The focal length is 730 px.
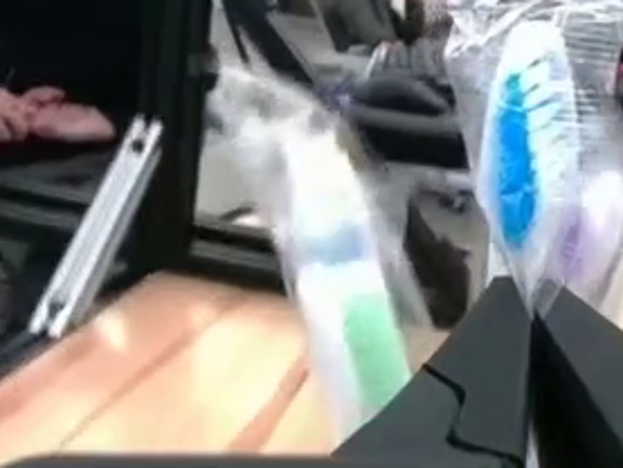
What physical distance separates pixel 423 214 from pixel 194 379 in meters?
0.182

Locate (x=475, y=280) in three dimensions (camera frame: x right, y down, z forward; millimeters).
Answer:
(115, 33, 504)

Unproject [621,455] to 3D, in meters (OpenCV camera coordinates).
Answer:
(0.026, 0.019, 0.058)

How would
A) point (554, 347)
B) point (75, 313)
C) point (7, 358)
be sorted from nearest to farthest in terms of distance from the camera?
point (554, 347) < point (7, 358) < point (75, 313)

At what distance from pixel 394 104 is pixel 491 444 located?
86.0 cm

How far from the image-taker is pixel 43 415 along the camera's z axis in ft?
1.273

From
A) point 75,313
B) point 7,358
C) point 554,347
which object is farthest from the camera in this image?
point 75,313

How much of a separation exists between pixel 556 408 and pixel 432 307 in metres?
0.432

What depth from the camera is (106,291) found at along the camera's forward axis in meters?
0.518

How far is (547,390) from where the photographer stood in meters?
0.083

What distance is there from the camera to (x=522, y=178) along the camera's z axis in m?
0.101

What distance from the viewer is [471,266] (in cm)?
49.9

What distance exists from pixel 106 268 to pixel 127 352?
0.064m

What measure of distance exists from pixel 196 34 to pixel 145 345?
0.657 ft

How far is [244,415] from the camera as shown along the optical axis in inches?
15.67

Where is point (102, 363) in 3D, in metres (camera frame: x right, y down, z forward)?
(-0.111, 0.070, 0.435)

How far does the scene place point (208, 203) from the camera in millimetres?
595

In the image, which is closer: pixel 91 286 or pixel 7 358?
pixel 7 358

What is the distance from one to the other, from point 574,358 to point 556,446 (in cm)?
1.3

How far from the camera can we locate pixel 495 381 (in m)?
0.071

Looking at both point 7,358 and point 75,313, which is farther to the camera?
point 75,313

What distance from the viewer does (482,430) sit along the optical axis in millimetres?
62
